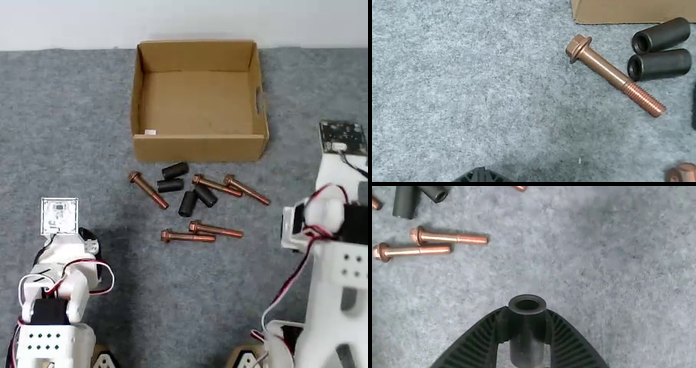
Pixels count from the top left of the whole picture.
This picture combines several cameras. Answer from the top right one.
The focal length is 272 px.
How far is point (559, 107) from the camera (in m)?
0.180
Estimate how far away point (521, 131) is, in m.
0.173
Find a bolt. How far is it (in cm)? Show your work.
Position in the image: (614, 75)
Edge pixels: (571, 41), (648, 113)
Apparent size = √((648 - 571)² + (113 - 41)²) = 105 px
True size ≈ 6.9 cm
Depth = focal length · true size / apparent size = 272 · 6.9 / 105 = 17.9 cm
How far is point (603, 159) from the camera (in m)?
0.165
